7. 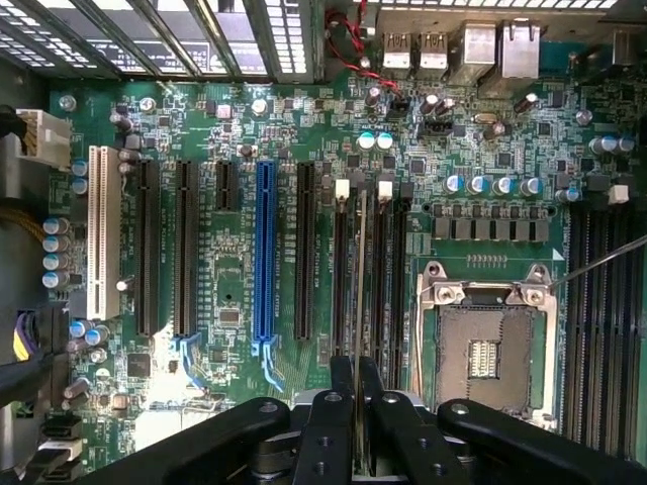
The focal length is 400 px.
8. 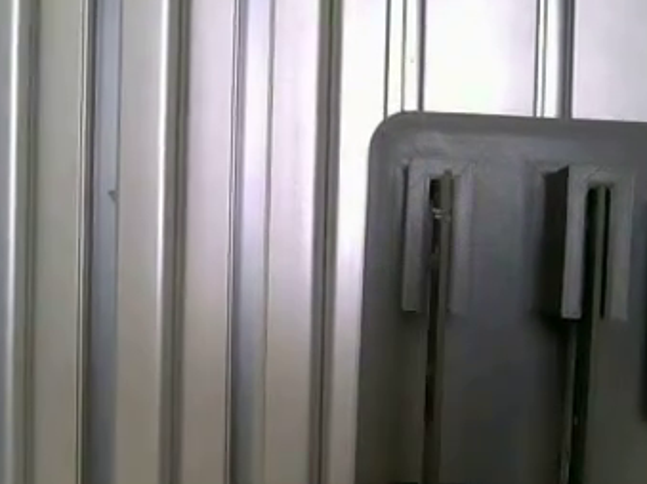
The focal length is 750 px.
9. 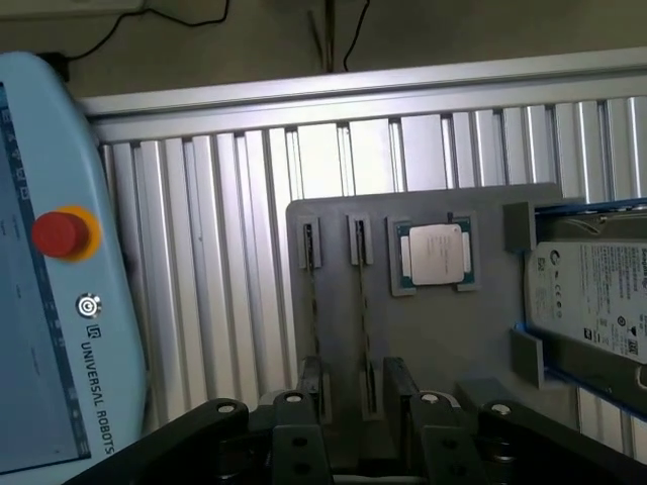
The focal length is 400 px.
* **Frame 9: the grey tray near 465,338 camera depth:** 12 in
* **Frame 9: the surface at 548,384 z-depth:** 10 in
